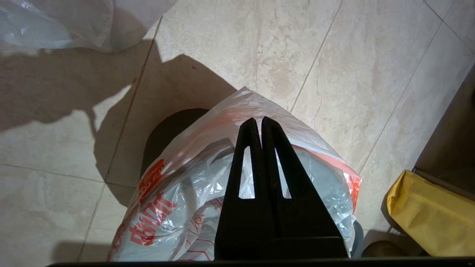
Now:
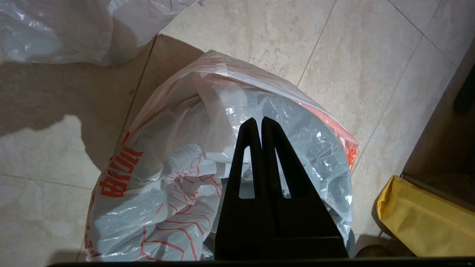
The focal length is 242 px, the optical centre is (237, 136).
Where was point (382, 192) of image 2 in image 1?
[393, 187]
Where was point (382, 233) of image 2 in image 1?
[391, 229]
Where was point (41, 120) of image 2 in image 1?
[42, 109]
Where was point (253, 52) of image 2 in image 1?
[261, 38]
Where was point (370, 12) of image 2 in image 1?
out of view
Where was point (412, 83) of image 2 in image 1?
[429, 73]
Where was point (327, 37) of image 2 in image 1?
[340, 23]
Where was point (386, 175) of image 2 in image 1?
[397, 169]
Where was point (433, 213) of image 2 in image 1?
[447, 210]
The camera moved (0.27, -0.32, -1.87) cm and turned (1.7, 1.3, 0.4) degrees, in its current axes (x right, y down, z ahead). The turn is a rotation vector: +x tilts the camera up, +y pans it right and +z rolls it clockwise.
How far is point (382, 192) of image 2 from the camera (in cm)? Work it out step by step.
In image 1: (393, 187)
Lens distortion: small
Corrected for the turn = (393, 187) rotated by (-1.7, -1.3, -0.4) degrees = (387, 193)
Parallax in x = 387 - 382 = 5 px, too small to triangulate
Estimated depth: about 74.8 cm
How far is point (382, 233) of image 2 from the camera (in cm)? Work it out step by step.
In image 1: (391, 229)
Lens distortion: small
Corrected for the turn = (391, 229) rotated by (-1.7, -1.3, -0.4) degrees = (386, 235)
Parallax in x = 386 - 382 = 4 px, too small to triangulate
Estimated depth: about 81.5 cm
